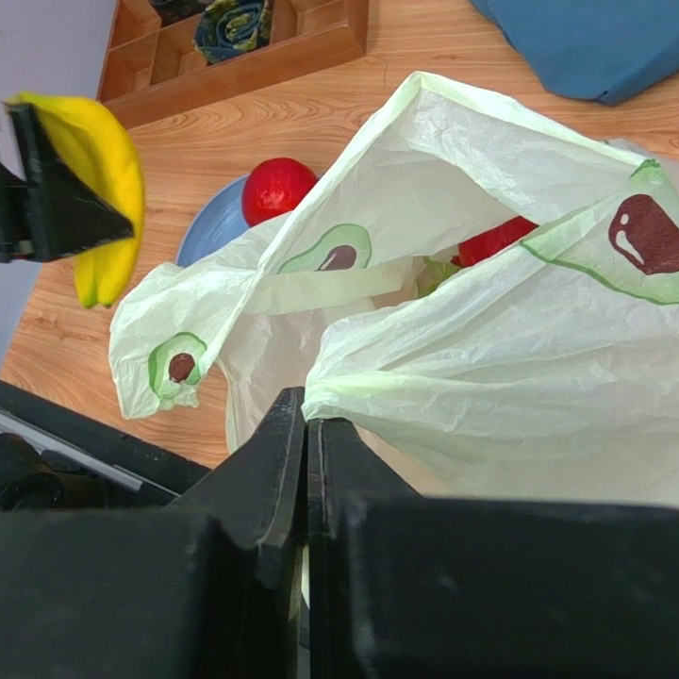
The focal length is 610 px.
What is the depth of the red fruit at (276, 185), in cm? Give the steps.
Physical size ~ 7.0 cm
Edge pixels: (241, 201), (312, 171)
Size in pixels = sqrt((312 - 241)**2 + (201 - 171)**2) = 77 px
Depth = focal length * physical size / size in pixels = 610 * 7.0 / 77 = 55.5 cm
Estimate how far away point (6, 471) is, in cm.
50.1
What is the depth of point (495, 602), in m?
0.031
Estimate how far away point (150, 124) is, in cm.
76.6
